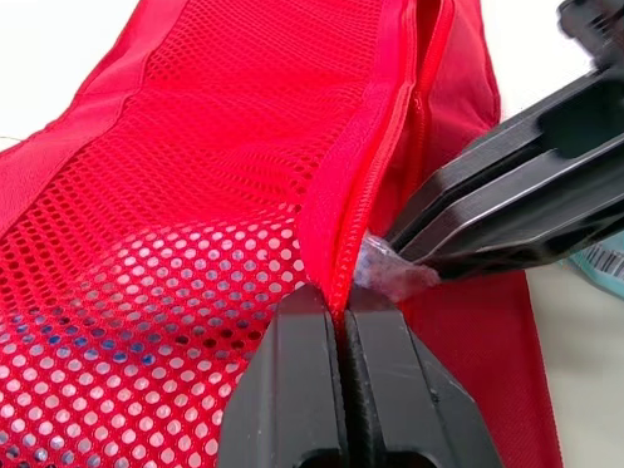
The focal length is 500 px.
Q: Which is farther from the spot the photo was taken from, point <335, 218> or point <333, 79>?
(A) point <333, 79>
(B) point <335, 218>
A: (A)
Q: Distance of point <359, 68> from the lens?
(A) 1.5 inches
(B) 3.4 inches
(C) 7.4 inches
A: (C)
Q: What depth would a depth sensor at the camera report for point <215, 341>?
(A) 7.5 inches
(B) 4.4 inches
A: (B)
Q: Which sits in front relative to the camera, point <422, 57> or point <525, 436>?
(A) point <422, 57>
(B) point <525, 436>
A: (B)
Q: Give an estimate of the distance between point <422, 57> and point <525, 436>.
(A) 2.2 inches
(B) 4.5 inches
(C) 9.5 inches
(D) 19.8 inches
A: (B)
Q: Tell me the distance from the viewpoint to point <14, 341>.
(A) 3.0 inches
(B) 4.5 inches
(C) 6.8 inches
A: (B)
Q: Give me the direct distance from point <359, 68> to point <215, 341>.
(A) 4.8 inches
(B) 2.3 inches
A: (A)
